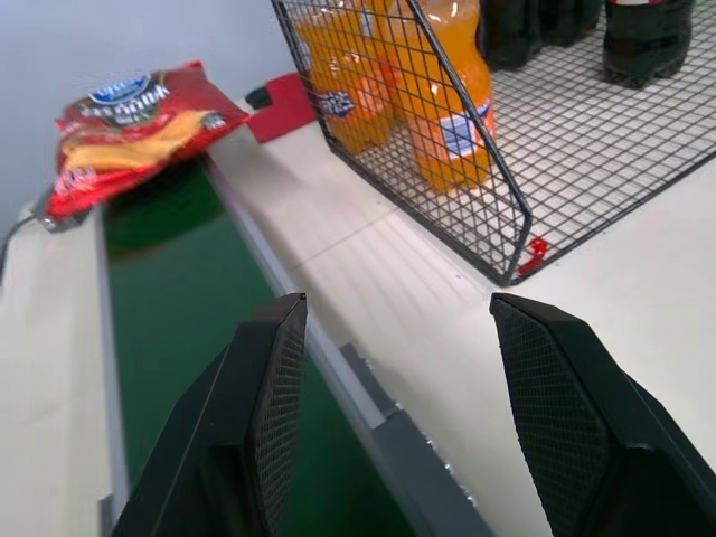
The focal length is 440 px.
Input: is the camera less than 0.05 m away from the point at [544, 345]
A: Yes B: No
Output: B
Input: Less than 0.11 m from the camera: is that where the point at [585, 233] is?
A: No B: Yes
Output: A
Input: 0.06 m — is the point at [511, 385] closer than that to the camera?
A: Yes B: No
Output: B
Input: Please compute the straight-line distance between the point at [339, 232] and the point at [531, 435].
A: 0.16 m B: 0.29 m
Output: B
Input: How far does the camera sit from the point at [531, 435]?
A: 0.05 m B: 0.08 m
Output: B
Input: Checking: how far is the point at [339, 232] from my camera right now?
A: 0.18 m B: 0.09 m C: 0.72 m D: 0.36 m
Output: D
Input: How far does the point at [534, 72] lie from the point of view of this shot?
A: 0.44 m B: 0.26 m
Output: A
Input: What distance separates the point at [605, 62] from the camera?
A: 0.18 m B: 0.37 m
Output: B
